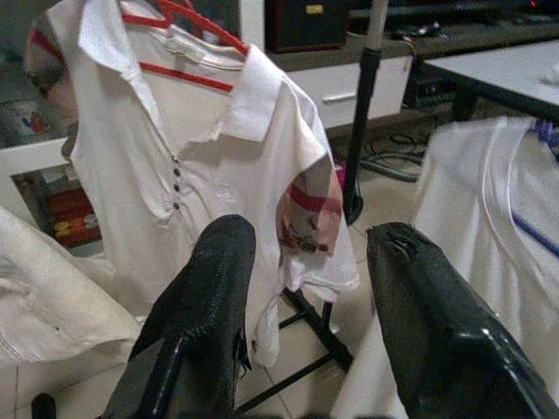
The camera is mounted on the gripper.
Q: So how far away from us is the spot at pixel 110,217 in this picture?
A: Somewhere near 55.6 centimetres.
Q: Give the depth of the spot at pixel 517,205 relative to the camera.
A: It's about 30.3 centimetres away.
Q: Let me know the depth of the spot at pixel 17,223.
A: Around 29.0 centimetres.
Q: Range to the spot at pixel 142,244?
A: Roughly 58.0 centimetres.
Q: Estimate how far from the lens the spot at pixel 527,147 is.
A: The depth is 29.2 centimetres.
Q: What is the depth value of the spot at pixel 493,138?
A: I'd say 30.6 centimetres.
